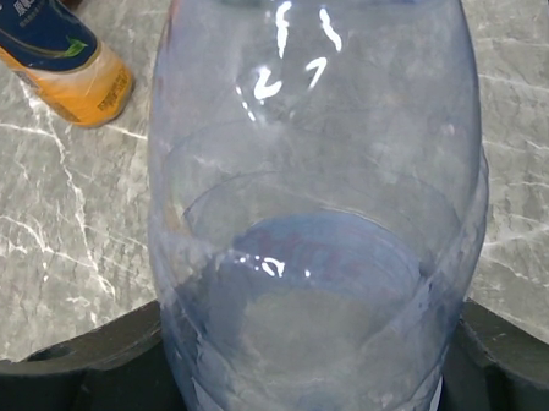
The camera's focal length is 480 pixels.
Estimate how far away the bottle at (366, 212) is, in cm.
33.2
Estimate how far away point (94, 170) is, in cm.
37.3
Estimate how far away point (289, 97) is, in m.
0.354
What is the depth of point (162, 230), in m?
0.334
